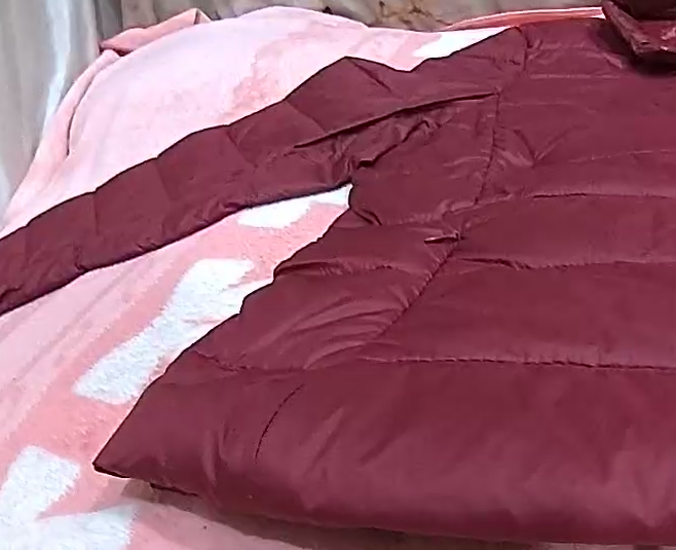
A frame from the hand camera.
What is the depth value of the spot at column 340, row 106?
470 millimetres

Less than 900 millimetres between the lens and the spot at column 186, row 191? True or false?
True

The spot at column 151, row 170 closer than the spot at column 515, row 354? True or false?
False

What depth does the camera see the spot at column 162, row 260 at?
373 millimetres

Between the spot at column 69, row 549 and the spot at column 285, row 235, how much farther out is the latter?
151 millimetres

